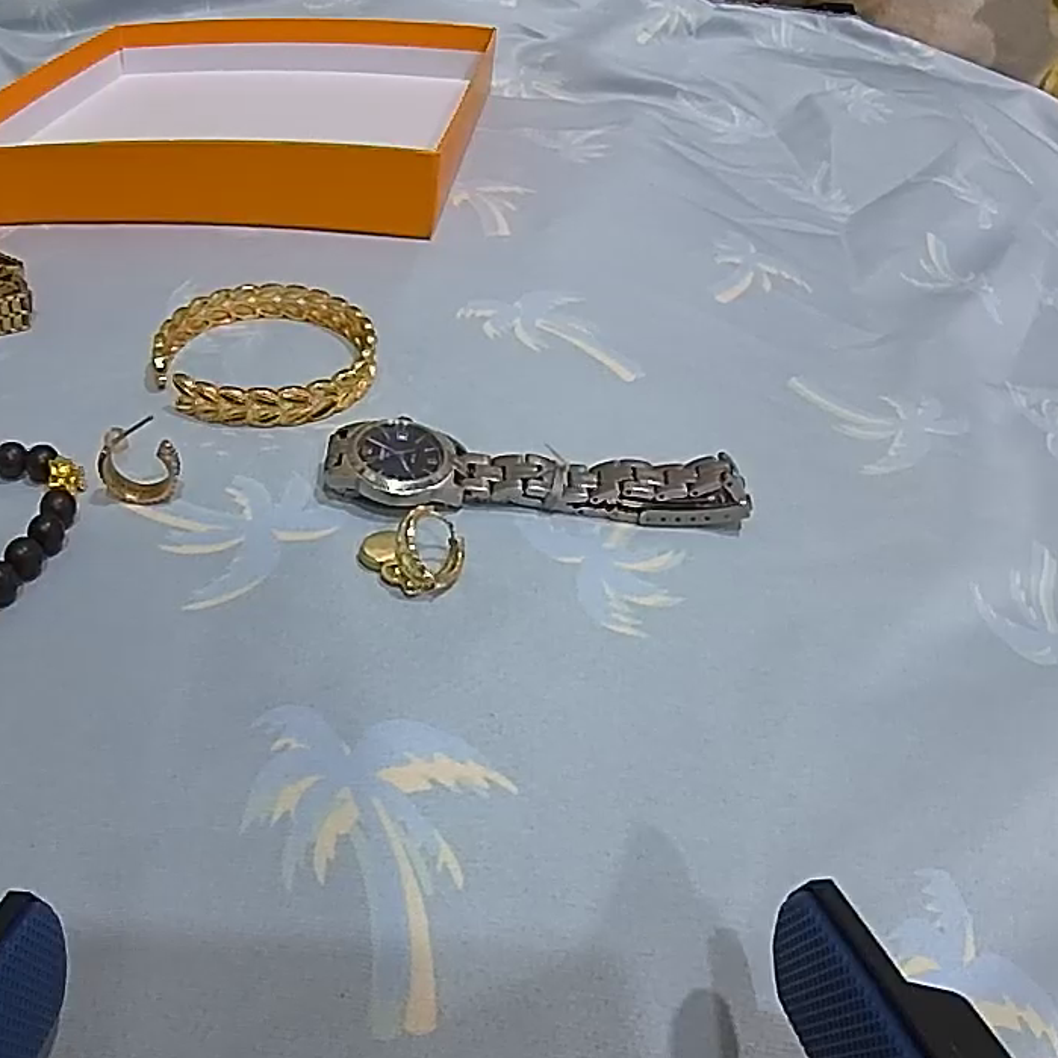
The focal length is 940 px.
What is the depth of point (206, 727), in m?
0.156
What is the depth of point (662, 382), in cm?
23.7
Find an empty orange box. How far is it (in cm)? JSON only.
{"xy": [174, 189], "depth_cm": 28.2}
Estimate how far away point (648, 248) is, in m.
0.295
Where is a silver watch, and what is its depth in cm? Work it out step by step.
Pixel: (530, 472)
Edges: (320, 461), (747, 484)
Size in the image = √((747 − 320)² + (484 − 461)²) = 428 px
True size ≈ 9.1 cm
Depth = focal length × true size / size in the image = 940 × 9.1 / 428 = 20.0 cm
